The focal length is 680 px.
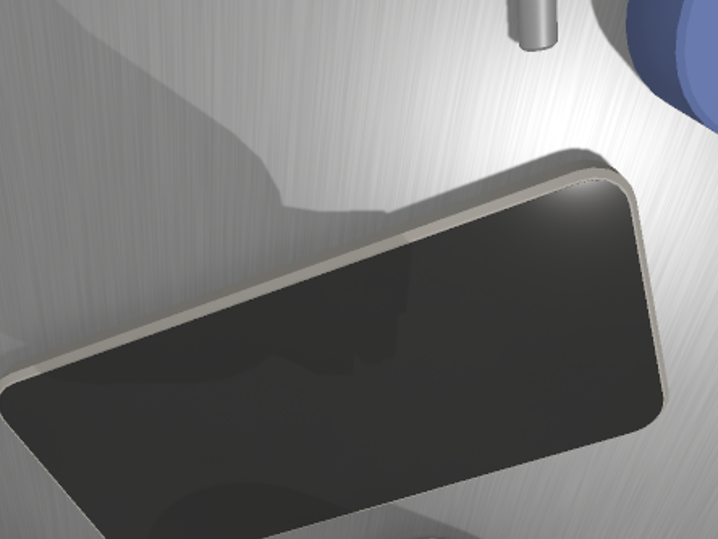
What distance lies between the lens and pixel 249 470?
0.174 m

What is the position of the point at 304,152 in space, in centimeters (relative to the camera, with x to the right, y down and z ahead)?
(-1.1, -2.4, 14.4)

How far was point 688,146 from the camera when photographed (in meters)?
0.147

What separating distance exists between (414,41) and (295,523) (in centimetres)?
12.8

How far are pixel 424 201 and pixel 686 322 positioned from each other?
7.4 centimetres

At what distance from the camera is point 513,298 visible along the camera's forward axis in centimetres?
15.3

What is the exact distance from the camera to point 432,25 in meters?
0.133

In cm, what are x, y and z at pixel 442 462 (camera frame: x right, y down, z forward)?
(2.2, 5.0, 17.5)

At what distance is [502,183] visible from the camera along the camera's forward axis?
14.9 centimetres

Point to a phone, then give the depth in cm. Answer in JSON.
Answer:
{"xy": [356, 373], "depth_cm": 16.1}

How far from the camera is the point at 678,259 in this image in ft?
0.523

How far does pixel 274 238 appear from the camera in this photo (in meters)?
0.153

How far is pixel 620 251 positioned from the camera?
0.148 m
